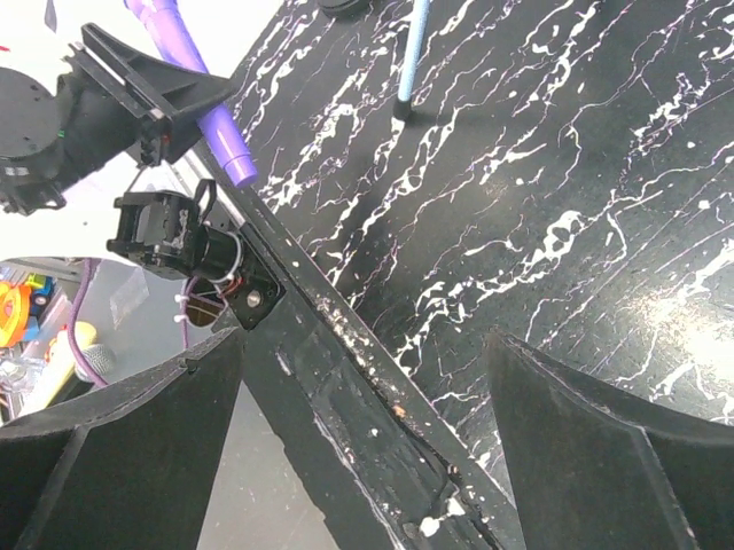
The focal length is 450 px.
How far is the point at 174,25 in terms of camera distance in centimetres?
40.7

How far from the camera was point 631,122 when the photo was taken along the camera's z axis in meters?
0.360

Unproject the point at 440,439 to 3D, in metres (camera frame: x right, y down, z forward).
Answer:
(0.063, 0.138, 0.387)

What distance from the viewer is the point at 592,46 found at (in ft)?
1.281

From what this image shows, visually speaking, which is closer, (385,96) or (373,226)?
(373,226)

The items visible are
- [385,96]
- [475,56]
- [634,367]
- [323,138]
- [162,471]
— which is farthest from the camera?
[323,138]

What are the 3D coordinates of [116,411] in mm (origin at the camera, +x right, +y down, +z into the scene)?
(-45, 24, 79)

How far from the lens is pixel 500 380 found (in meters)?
0.132

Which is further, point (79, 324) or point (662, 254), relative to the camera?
point (79, 324)

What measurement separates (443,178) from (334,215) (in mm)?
130

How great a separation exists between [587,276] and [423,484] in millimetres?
219

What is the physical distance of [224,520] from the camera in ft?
1.585

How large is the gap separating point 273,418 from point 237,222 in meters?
0.259

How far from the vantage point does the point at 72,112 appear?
0.339 metres

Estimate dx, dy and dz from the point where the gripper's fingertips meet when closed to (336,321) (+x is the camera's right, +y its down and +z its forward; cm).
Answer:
(-3.1, 2.4, 32.7)

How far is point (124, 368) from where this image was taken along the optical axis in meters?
0.641

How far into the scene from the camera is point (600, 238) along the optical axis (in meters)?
0.352

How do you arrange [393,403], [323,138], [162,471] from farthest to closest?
1. [323,138]
2. [393,403]
3. [162,471]

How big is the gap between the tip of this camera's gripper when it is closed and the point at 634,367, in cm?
26.2

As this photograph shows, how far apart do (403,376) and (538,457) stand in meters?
0.321

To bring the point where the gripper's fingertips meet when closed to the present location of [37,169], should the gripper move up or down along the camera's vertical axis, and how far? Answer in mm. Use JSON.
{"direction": "up", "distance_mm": 91}

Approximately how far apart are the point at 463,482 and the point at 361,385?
12.8 cm

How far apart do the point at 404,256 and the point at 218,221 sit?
0.946 ft

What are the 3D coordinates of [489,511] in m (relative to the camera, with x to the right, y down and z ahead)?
(0.096, 0.184, 0.353)

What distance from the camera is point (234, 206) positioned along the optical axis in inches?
23.71

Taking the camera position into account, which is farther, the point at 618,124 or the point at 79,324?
the point at 79,324

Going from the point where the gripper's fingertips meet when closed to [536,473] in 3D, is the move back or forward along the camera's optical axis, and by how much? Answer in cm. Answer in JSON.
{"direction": "back", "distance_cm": 4.4}
